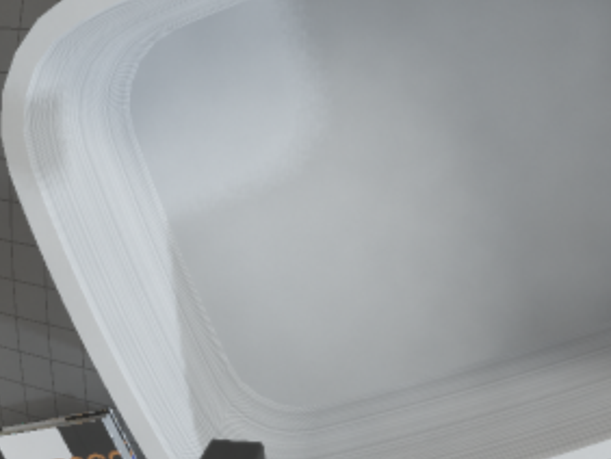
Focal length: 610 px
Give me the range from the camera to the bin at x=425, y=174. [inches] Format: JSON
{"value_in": 7.7}

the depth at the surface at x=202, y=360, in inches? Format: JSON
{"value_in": 8.1}

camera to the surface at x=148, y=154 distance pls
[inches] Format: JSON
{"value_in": 8.2}

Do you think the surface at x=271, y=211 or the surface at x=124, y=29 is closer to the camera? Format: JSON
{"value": "surface at x=124, y=29"}

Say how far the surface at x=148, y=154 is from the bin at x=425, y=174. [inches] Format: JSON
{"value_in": 3.8}

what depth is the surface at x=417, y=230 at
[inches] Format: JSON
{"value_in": 7.9}

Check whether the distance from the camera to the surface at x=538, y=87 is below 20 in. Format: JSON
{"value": true}

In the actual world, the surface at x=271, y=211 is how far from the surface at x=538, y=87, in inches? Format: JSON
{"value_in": 3.8}

